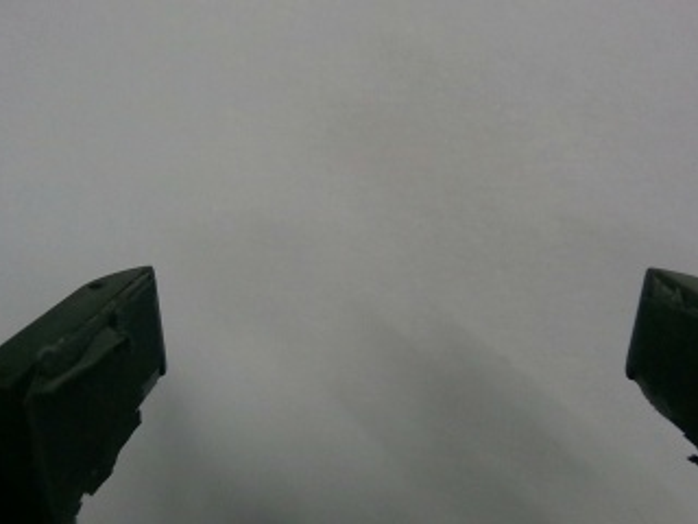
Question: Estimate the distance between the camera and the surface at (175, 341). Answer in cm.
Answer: 14.7

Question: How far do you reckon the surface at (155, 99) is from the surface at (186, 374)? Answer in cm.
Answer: 10.1

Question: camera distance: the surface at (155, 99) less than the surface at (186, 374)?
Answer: No

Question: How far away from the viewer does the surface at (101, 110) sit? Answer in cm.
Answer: 17.3

